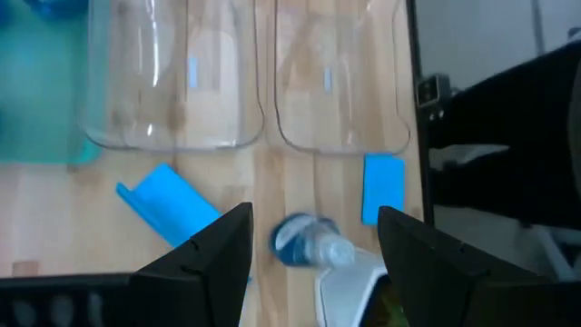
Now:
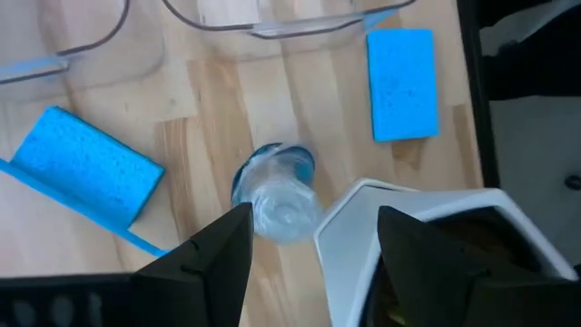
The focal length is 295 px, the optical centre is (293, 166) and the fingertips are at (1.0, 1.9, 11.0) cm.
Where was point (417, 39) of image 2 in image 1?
[394, 163]
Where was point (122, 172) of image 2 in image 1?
[195, 211]
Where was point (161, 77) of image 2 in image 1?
[235, 156]
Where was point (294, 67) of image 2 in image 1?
[318, 165]
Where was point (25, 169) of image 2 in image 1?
[139, 198]
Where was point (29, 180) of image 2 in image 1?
[140, 206]
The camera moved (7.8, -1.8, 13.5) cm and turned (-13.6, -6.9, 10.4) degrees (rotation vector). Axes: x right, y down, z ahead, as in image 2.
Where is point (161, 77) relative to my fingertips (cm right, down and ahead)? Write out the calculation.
Same point in image 1: (235, 156)
Lens distortion: small
Without the rotation = (235, 156) rotated by (13.6, 6.9, -10.4) degrees = (263, 93)
Parallax in x = 263 - 161 = 102 px
Pixels from centre = 263 - 293 = -30 px
Depth = (focal length · move right - pixels from centre · move ahead) / parallax = (295 · 7.8 - (-30) · 13.5) / 102 = (2301 - (-405)) / 102 = 2706 / 102 = 26.5 cm
Right of the camera = (x - centre x) · depth / focal length = (161 - 293) · 26.5 / 295 = -11.9 cm
Down from the camera = (y - centre y) · depth / focal length = (77 - 166) · 26.5 / 295 = -8.0 cm
From the fingertips = (right, down, depth) - fingertips = (-11.9, -8.0, 26.5) - (1.0, 1.9, 11.0) = (-12.9, -9.9, 15.5) cm
Would closing now pinch that exact spot? no
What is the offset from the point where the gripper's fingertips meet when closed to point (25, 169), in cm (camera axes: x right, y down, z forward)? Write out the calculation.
Same point in image 1: (139, 198)
Lens distortion: small
Without the rotation = (139, 198) rotated by (13.6, 6.9, -10.4) degrees = (184, 151)
Parallax in x = 184 - 25 = 159 px
Pixels from centre = 184 - 293 = -109 px
Depth = (focal length · move right - pixels from centre · move ahead) / parallax = (295 · 7.8 - (-109) · 13.5) / 159 = (2301 - (-1471.5)) / 159 = 3772.5 / 159 = 23.7 cm
Right of the camera ≈ -21.8 cm
Down from the camera ≈ 0.3 cm
From the fingertips = (right, down, depth) - fingertips = (-21.8, 0.3, 23.7) - (1.0, 1.9, 11.0) = (-22.8, -1.6, 12.7) cm
Would closing now pinch that exact spot? no
